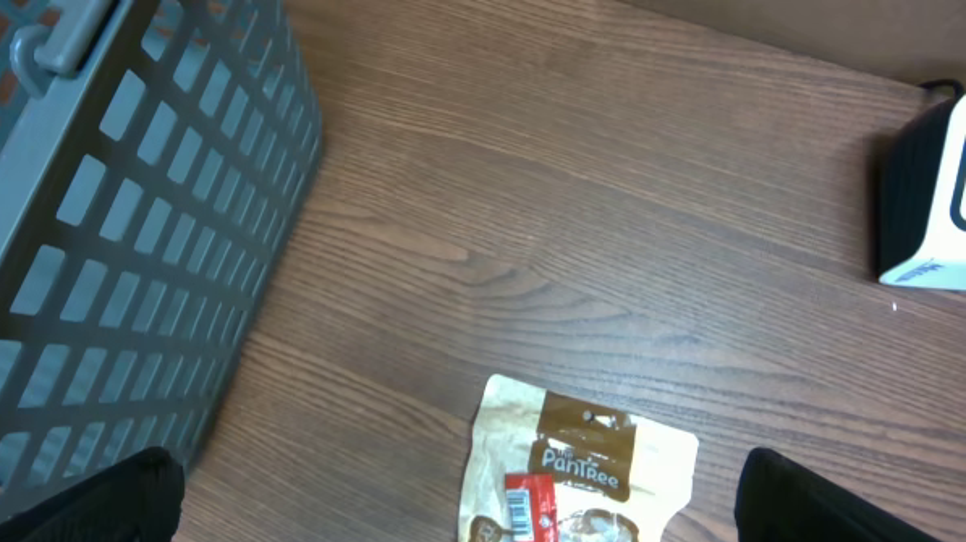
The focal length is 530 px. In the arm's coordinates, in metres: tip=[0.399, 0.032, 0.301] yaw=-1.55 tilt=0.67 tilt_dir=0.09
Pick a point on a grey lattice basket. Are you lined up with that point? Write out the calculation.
Grey lattice basket: at (97, 288)
Where the gripper would land if it went straight down: (470, 422)
Error right in the picture ≈ -0.151 m
Error up in the picture ≈ 0.057 m
Picture right, in the arm's axes = (cos(yaw), sin(yaw)) = (cos(-1.55), sin(-1.55)) = (0.021, -1.000)
Picture up, in the arm's axes = (-sin(yaw), cos(yaw)) = (1.000, 0.021)
Move = error right * picture right + error up * picture up = -0.151 * (0.021, -1.000) + 0.057 * (1.000, 0.021) = (0.054, 0.152) m
Goal = tip + move = (0.399, 0.032) + (0.054, 0.152) = (0.453, 0.184) m
Distance to move = sqrt(0.054^2 + 0.152^2) = 0.161 m
Lined up (within 0.02 m)? 0.161 >= 0.02, so no
